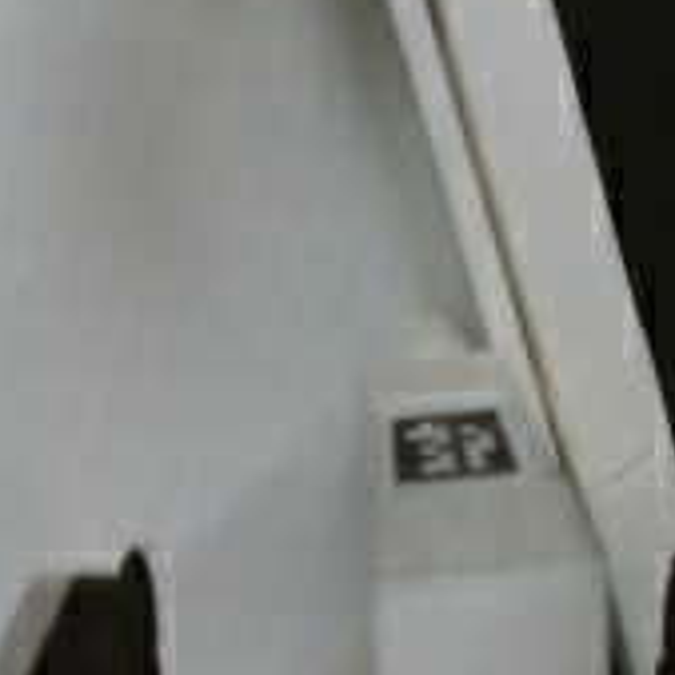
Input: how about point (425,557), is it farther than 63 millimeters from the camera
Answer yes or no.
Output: yes
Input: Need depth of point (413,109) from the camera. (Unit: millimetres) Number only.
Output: 157
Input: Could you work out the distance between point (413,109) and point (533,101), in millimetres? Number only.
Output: 34
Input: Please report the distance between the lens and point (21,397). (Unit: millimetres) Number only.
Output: 171
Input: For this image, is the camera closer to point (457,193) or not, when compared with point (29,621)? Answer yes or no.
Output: no
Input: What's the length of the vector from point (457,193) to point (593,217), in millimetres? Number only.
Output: 30
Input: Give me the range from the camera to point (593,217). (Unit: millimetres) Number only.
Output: 134
